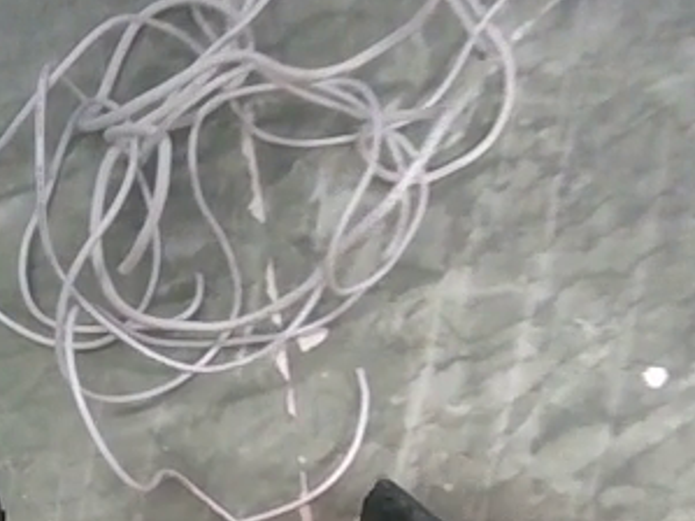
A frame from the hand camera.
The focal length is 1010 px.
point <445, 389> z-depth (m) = 0.29
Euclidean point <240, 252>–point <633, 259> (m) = 0.12
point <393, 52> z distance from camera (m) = 0.29
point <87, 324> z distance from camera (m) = 0.25
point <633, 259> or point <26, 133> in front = point <26, 133>
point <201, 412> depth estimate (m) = 0.26
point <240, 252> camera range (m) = 0.27
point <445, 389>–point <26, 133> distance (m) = 0.13
